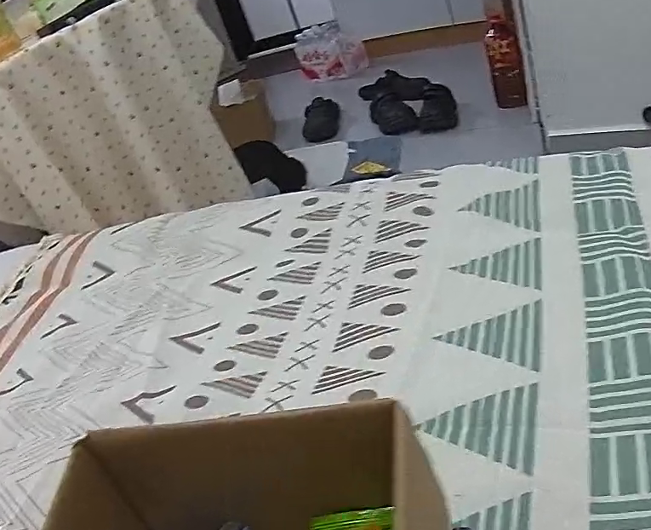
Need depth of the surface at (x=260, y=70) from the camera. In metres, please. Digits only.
3.000
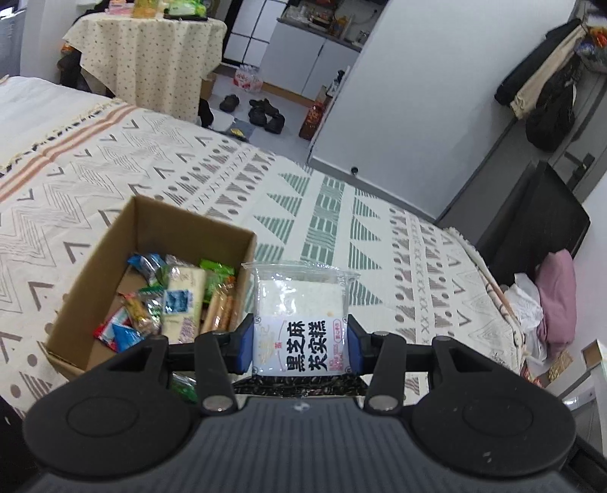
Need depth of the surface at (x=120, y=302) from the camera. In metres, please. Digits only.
0.272
